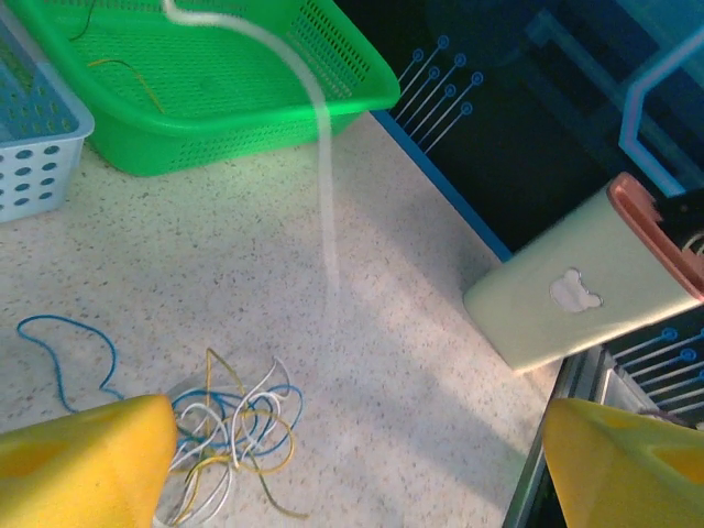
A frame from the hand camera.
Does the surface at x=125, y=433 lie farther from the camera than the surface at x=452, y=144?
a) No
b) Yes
a
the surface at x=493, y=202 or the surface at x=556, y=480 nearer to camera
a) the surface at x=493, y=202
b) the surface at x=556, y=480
b
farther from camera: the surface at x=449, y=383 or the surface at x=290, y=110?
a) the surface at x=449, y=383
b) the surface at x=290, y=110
a
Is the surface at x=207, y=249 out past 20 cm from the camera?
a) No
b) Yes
b
